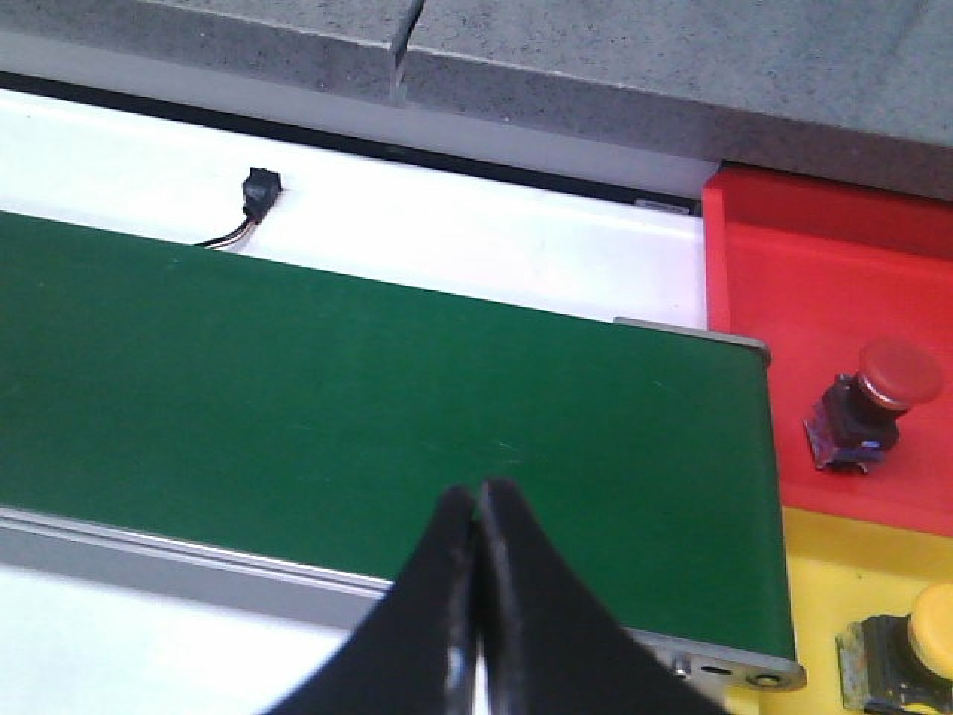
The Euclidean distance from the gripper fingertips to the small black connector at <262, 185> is 42.4cm.
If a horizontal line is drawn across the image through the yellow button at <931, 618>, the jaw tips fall above it.
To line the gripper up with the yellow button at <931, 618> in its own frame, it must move 12.8cm down.
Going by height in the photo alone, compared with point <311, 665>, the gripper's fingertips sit higher.
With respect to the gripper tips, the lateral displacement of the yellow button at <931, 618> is 17.2cm right.
